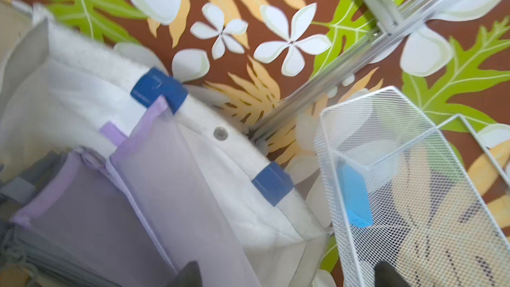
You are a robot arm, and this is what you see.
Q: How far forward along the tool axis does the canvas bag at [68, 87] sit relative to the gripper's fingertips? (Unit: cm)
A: 12.5 centimeters
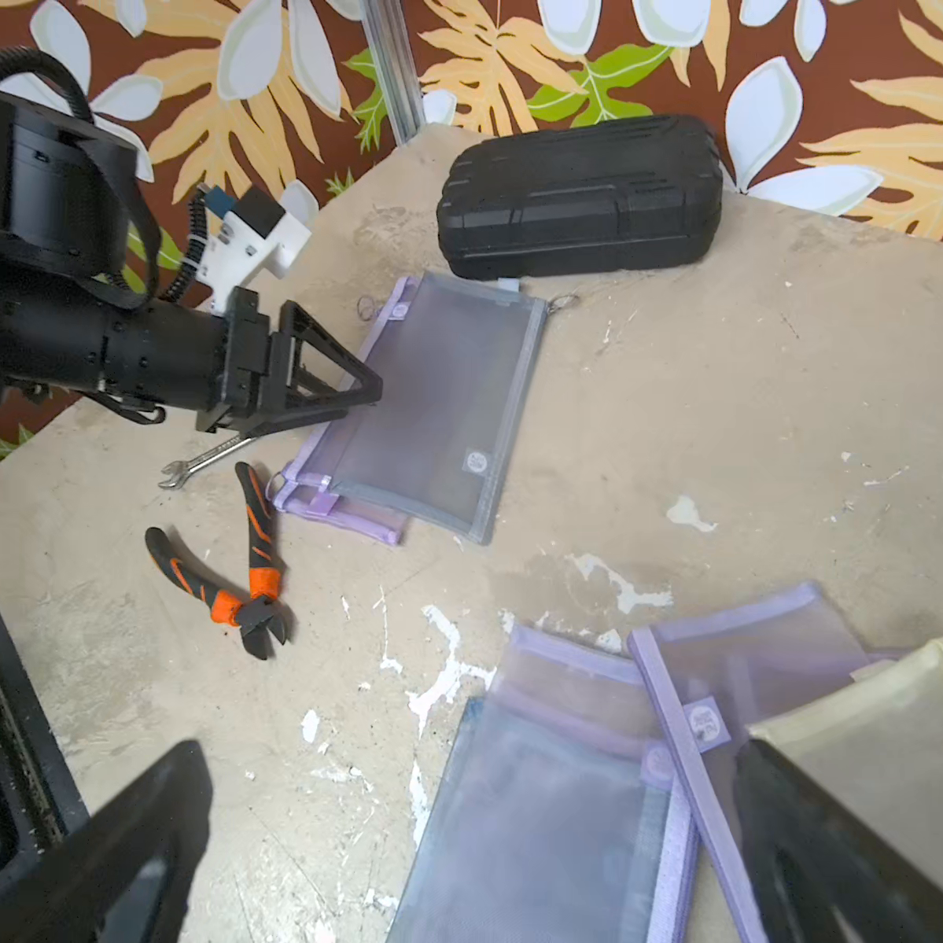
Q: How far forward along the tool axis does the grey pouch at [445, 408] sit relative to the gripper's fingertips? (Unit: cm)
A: 35.0 centimeters
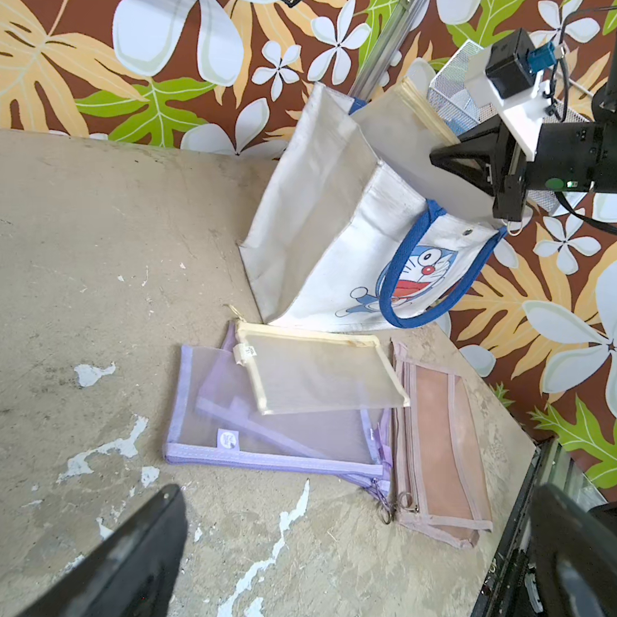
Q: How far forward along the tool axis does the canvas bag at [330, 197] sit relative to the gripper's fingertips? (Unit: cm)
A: 35.3 centimeters
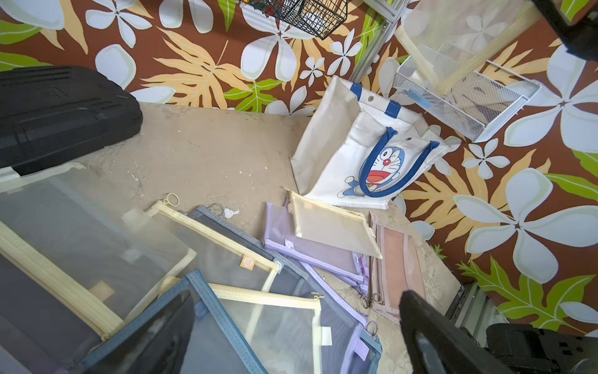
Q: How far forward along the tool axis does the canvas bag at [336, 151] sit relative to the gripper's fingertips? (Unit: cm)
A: 34.7 centimeters
